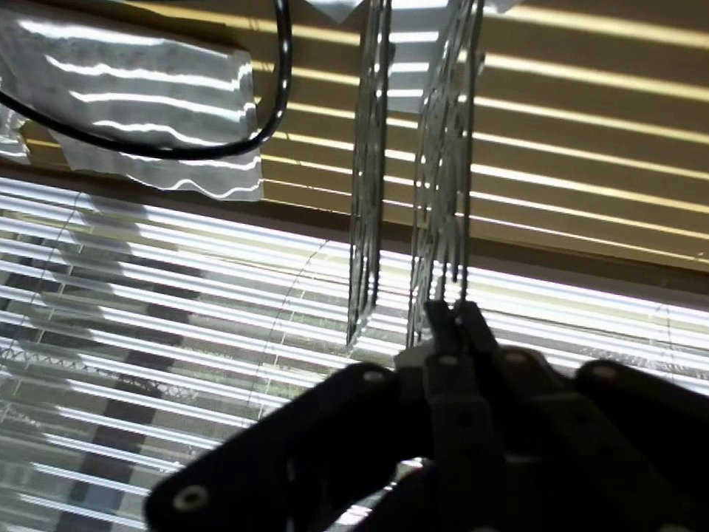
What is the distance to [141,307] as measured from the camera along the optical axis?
18.68 inches

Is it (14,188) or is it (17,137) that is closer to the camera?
(17,137)

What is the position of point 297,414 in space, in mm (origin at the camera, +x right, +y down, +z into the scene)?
(-11, 29, 106)

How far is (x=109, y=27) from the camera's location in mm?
326

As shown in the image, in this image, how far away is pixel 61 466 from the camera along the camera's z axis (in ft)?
1.402

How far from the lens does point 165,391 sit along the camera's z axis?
0.450m

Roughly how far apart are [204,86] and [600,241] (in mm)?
316

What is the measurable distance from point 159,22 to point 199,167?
0.428 feet

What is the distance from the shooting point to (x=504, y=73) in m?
0.308

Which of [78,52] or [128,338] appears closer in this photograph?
[78,52]

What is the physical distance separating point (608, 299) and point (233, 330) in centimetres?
32.6

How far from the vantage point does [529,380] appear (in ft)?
0.386

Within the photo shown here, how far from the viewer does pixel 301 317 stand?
18.59 inches

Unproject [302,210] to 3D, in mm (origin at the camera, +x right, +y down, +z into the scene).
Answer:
(-46, -49, 482)

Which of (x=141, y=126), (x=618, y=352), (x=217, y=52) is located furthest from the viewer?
(x=618, y=352)

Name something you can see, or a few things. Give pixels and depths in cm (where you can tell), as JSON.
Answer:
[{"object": "table", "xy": [619, 95], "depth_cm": 30.3}, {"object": "pale sheet", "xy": [160, 95], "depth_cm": 37.0}, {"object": "black cable", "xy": [283, 74]}, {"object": "two-panel rack", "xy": [440, 148]}]

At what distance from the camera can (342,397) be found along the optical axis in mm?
111

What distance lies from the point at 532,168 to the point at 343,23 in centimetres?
15.9
